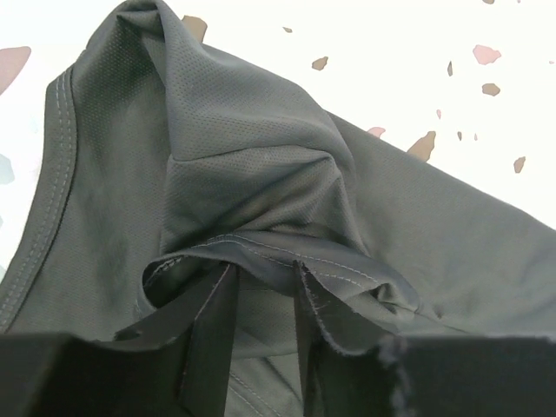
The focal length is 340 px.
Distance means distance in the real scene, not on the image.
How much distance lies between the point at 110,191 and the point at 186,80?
0.066 metres

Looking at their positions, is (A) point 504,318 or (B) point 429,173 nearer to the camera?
(B) point 429,173

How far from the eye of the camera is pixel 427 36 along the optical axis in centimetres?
19.0

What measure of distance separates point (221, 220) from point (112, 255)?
55 mm

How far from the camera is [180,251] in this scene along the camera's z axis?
6.04 inches

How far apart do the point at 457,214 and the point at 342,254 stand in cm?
8.3

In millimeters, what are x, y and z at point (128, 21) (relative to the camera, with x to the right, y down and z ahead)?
(-63, -77, 136)

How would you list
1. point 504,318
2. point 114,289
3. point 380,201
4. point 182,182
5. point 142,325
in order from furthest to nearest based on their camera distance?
point 504,318
point 380,201
point 114,289
point 182,182
point 142,325

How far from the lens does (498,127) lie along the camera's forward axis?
8.18 inches

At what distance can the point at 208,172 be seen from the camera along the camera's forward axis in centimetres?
14.1

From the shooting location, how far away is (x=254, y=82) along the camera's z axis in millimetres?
146

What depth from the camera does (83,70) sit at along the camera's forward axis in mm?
146

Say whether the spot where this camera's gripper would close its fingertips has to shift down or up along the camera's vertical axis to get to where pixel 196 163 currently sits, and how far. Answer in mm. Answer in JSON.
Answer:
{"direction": "up", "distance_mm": 44}

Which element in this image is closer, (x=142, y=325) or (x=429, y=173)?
(x=142, y=325)

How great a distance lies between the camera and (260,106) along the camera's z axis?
14.7 centimetres

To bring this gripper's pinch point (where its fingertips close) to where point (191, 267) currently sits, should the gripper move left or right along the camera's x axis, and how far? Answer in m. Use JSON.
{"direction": "left", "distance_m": 0.035}

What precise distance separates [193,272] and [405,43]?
0.548 feet

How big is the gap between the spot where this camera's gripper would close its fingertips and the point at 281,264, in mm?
9

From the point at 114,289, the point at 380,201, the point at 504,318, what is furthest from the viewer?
the point at 504,318

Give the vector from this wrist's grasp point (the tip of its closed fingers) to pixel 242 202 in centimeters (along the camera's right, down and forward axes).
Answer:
(-1.1, -2.8, 1.1)

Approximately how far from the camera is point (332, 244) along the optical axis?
0.174 metres

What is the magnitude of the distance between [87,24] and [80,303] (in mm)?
128

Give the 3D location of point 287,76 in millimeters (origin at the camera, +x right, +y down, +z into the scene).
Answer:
(2, -69, 173)

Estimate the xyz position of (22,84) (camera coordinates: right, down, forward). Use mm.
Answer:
(-113, -55, 145)

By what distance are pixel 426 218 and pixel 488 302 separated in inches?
2.89

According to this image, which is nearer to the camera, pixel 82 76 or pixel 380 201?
pixel 82 76

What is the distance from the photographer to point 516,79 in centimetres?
20.8
